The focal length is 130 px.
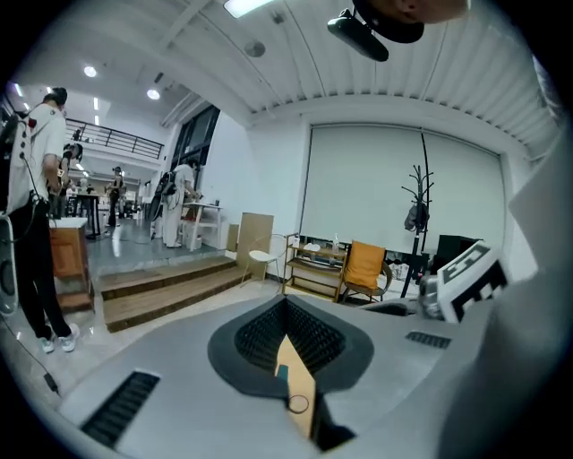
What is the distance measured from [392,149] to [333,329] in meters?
2.35

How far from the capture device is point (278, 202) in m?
1.97

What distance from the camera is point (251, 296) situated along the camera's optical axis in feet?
4.92

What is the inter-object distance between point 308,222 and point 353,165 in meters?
1.06

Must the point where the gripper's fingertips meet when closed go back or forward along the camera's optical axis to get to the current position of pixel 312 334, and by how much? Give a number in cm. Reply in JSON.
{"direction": "back", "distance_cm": 4.2}

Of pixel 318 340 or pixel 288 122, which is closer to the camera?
pixel 318 340

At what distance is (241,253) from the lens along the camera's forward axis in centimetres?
216.8

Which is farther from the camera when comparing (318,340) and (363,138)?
(363,138)

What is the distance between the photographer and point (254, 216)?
2127 millimetres

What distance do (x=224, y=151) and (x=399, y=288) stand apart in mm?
3837

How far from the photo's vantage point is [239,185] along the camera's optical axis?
7.554 ft

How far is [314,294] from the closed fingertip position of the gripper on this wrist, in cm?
155.2

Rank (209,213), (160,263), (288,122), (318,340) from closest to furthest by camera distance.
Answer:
(318,340) → (160,263) → (288,122) → (209,213)

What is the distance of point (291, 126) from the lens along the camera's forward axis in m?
1.89

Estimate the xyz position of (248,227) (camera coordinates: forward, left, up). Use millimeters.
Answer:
(2161, 596, 40)

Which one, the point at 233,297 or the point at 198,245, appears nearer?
the point at 233,297

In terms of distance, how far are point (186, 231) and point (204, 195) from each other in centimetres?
109.7

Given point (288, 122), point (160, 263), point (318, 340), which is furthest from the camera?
point (288, 122)

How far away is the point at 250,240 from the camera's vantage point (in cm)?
213.4

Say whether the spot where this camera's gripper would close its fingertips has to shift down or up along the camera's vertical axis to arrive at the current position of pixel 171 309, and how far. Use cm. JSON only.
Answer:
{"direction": "down", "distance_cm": 66.1}

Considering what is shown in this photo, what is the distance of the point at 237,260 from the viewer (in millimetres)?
2169

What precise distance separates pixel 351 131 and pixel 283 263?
2262 millimetres

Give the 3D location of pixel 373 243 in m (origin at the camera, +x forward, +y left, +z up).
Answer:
(1.598, -1.166, -0.180)

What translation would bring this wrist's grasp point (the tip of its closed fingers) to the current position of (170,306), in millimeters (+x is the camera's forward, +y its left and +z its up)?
(782, 1020, -623)

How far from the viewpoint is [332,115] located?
164.9 cm

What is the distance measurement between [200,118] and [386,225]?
6290 millimetres

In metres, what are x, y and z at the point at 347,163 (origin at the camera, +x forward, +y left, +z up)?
(1.735, -0.899, 0.949)
